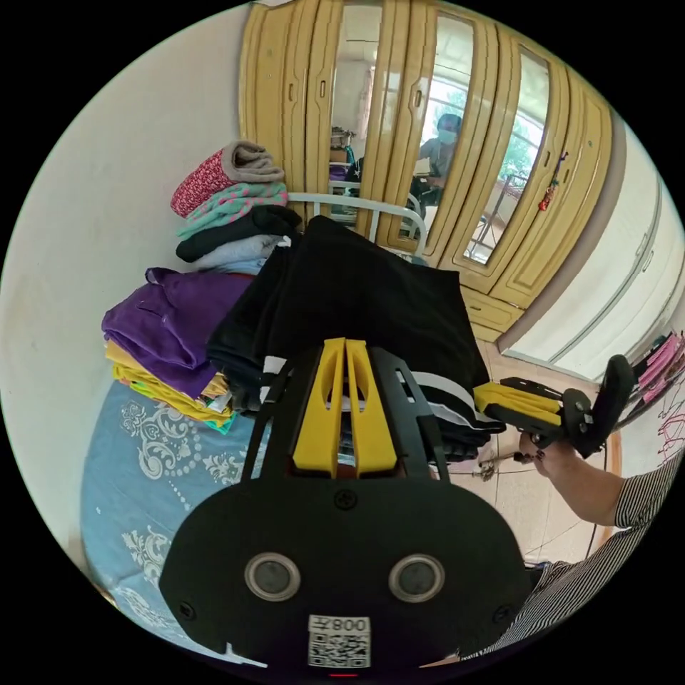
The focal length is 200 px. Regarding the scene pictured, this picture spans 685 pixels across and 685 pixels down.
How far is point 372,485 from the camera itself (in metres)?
0.05

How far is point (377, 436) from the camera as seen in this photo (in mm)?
70

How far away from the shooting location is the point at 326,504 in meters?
0.05

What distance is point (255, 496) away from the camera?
0.149 feet

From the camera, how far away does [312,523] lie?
41mm

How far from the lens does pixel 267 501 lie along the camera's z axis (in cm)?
4.5

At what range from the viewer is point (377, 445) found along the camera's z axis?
0.07 meters

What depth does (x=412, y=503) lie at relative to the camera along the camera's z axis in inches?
1.78

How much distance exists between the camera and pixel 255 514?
0.04 meters
